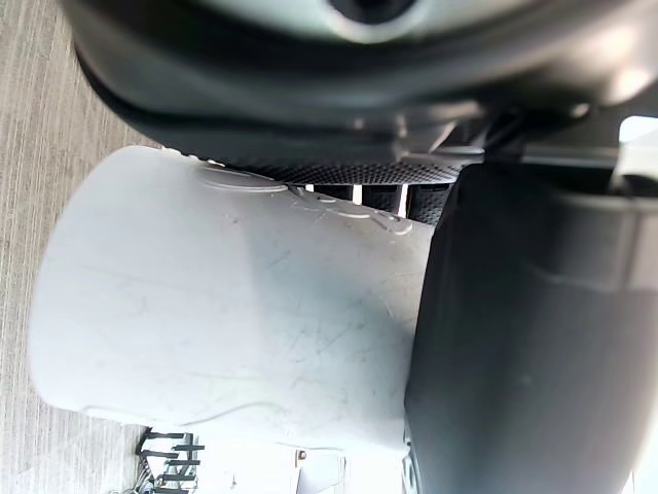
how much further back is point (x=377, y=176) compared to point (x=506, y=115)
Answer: 30 millimetres
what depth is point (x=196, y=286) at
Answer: 65 millimetres
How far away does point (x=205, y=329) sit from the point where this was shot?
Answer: 64 millimetres
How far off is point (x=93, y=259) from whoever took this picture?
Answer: 64 millimetres
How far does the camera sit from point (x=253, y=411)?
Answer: 65 millimetres
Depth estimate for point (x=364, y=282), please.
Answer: 70 millimetres
